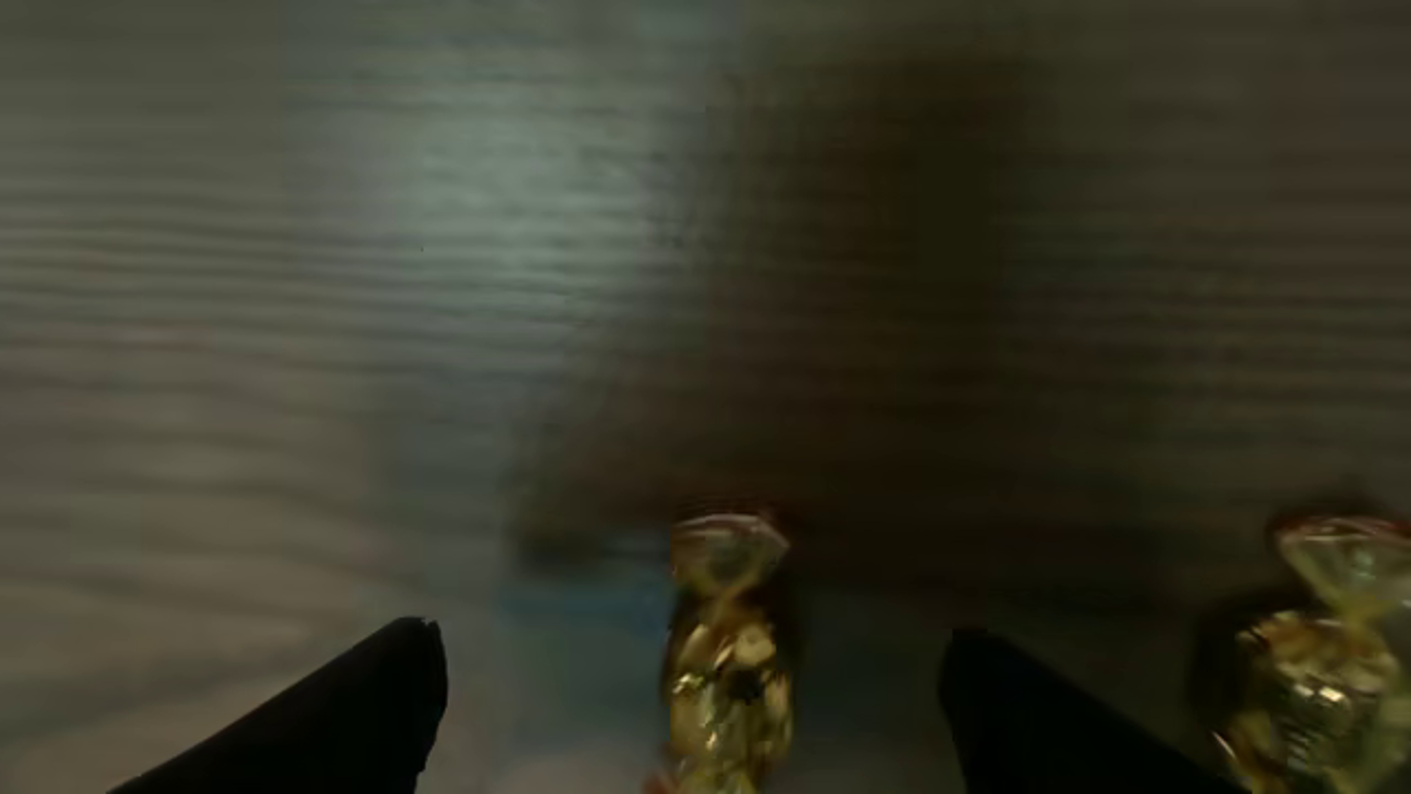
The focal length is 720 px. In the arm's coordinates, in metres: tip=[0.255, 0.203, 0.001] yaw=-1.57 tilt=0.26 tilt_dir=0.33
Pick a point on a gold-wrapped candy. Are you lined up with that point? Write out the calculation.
Gold-wrapped candy: pixel (728, 658)
Spot straight below the gripper: (712, 577)
Gap right in the image ≈ 0.003 m
Gap up in the image ≈ -0.011 m
Image right, in the arm's axes = (cos(yaw), sin(yaw)) = (cos(-1.57), sin(-1.57)) = (0.001, -1.000)
Image up, in the arm's axes = (-sin(yaw), cos(yaw)) = (1.000, 0.001)
Move = gap right × image right + gap up × image up = 0.003 × (0.001, -1.000) + (-0.011) × (1.000, 0.001) = (-0.011, -0.003) m
New position = tip + move = (0.255, 0.203) + (-0.011, -0.003) = (0.244, 0.200) m
Distance to move = √((-0.011)² + (-0.003)²) = 0.011 m
Lined up (within 0.02 m)? 0.011 < 0.02, so yes
